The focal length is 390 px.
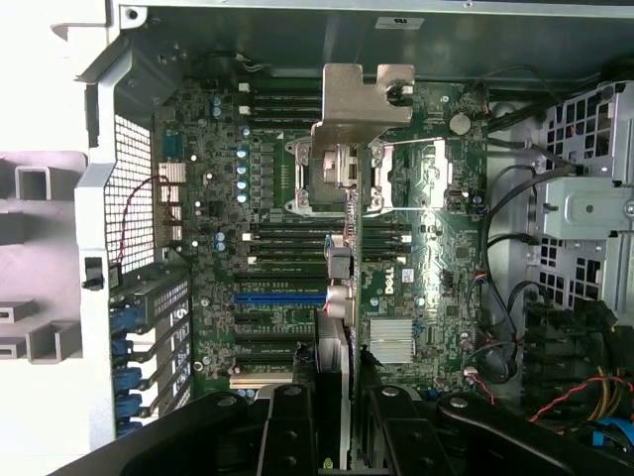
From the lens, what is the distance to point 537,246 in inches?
15.40

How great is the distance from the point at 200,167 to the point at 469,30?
246 millimetres

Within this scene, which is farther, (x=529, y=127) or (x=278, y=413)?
(x=529, y=127)

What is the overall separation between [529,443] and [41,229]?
438mm

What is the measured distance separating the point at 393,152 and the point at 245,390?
26.9 cm

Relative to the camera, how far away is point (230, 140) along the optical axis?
0.364m

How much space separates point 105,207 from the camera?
22.2 centimetres

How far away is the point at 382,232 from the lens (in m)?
0.373

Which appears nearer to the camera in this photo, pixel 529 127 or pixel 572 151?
pixel 572 151

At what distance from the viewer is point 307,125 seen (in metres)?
0.364

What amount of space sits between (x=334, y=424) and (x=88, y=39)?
0.234 meters

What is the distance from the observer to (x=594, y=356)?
311mm

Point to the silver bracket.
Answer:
(361, 94)

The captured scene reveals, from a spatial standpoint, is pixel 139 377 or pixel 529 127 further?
pixel 529 127

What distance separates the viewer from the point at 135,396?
26.6 cm

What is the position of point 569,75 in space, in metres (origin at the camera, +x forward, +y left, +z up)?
(0.349, -0.229, 0.151)

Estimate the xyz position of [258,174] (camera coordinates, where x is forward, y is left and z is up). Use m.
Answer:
(0.366, 0.055, 0.064)

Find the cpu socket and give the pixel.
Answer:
(329, 186)

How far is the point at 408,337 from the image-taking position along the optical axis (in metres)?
0.382
